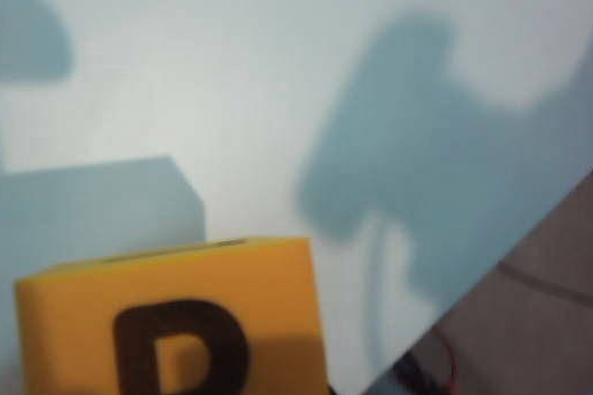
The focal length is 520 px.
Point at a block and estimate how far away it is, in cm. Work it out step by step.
Pixel: (176, 356)
Opposite edges: (27, 378), (322, 347)
Span in the image = √((322 - 27)² + (378 - 347)²) = 297 px
True span ≈ 5.0 cm
Depth = focal length × true span / span in the image = 520 × 5.0 / 297 = 8.8 cm
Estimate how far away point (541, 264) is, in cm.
122.4
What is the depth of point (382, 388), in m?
0.54
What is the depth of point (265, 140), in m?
0.18
